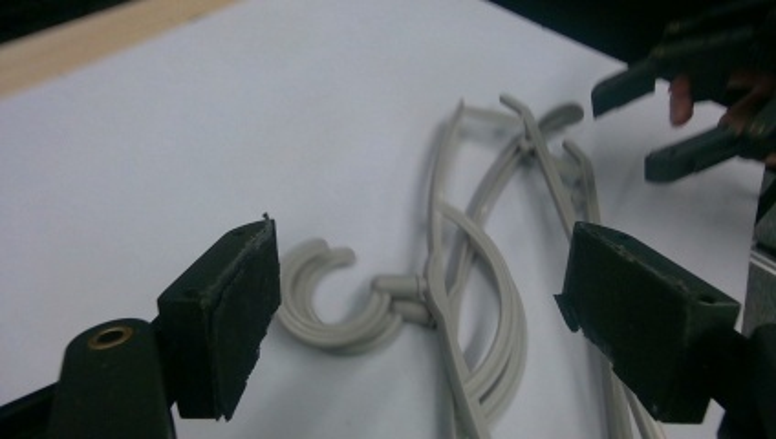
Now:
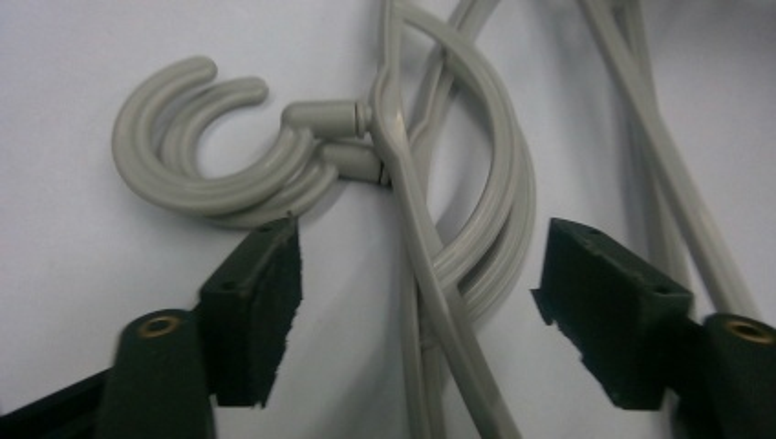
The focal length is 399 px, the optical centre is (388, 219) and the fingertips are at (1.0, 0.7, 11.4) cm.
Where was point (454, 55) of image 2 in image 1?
[475, 238]
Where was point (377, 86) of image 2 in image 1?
[429, 264]
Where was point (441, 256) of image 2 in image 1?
[469, 380]
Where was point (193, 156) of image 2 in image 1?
[311, 302]
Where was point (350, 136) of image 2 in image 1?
[412, 297]
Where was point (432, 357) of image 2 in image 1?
out of view
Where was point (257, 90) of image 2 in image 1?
[348, 257]
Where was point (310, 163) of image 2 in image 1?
[386, 313]
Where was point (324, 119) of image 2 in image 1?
[398, 288]
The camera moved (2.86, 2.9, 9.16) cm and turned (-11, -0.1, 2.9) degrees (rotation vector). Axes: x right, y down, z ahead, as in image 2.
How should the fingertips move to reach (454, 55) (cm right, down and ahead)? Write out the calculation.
In image 1: (475, 238)
Lens distortion: small
With the camera's turn undone = (475, 238) rotated by (11, 0.1, -2.9) degrees = (476, 156)
Shift in y = 156 - 55 = 101 px
Pixels from centre = 156 - 219 = -63 px
Depth = (focal length × move down - pixels from centre × move ahead) / shift = (399 × 2.9 - (-63) × 9.16) / 101 = (1157.1 - (-577.08)) / 101 = 1734.18 / 101 = 17.2 cm
Right of the camera = (x - centre x) × depth / focal length = (454 - 388) × 17.2 / 399 = 2.8 cm
Down from the camera = (y - centre y) × depth / focal length = (55 - 219) × 17.2 / 399 = -7.1 cm
From the fingertips = (right, down, depth) - fingertips = (2.8, -7.1, 17.2) - (1.0, 0.7, 11.4) = (1.8, -7.8, 5.8) cm
Between the fingers? no
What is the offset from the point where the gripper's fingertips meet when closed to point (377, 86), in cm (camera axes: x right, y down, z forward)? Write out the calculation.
In image 1: (429, 264)
Lens distortion: small
With the camera's turn undone = (429, 264) rotated by (11, 0.1, -2.9) degrees = (430, 185)
Shift in y = 185 - 86 = 99 px
Pixels from centre = 185 - 219 = -34 px
Depth = (focal length × move down - pixels from centre × move ahead) / shift = (399 × 2.9 - (-34) × 9.16) / 99 = (1157.1 - (-311.44)) / 99 = 1468.54 / 99 = 14.8 cm
Right of the camera = (x - centre x) × depth / focal length = (377 - 388) × 14.8 / 399 = -0.4 cm
Down from the camera = (y - centre y) × depth / focal length = (86 - 219) × 14.8 / 399 = -4.9 cm
From the fingertips = (right, down, depth) - fingertips = (-0.4, -4.9, 14.8) - (1.0, 0.7, 11.4) = (-1.4, -5.6, 3.4) cm
Between the fingers? no
